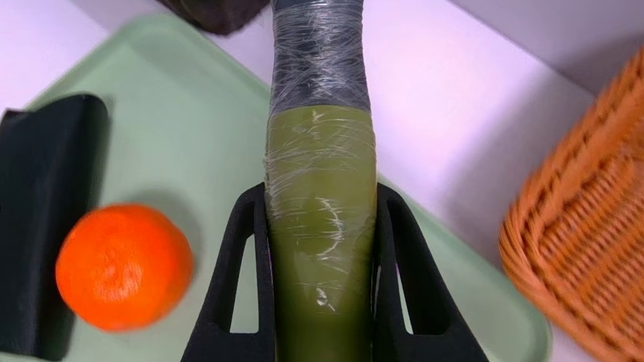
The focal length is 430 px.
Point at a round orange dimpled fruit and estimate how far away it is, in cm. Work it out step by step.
Position in the image: (124, 265)
Edge pixels: (76, 313), (169, 220)
Apparent size = √((169 - 76)² + (313 - 220)²) = 132 px
True size ≈ 6.8 cm
Depth = focal length × true size / apparent size = 430 × 6.8 / 132 = 22.2 cm
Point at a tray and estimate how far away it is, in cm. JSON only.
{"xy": [186, 99], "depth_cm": 33.1}
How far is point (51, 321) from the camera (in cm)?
25.4
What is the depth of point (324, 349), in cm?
9.3
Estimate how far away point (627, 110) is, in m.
0.225
